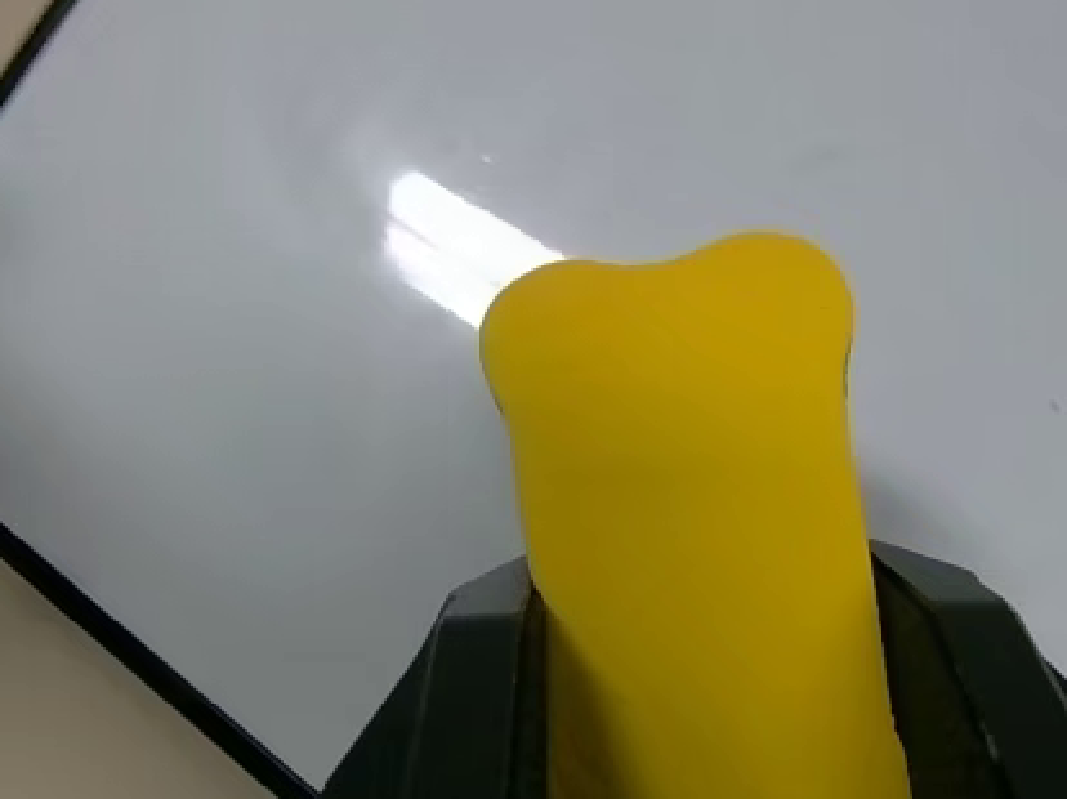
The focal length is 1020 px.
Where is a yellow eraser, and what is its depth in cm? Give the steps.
Position in the image: (730, 795)
Edges: (548, 627), (873, 589)
Apparent size = sqrt((873 - 548)^2 + (627 - 589)^2) = 327 px
Physical size: about 2.7 cm
Depth = focal length * physical size / apparent size = 1020 * 2.7 / 327 = 8.4 cm
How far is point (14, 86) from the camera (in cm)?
18.7
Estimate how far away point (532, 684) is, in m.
0.08
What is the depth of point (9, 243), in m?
0.18
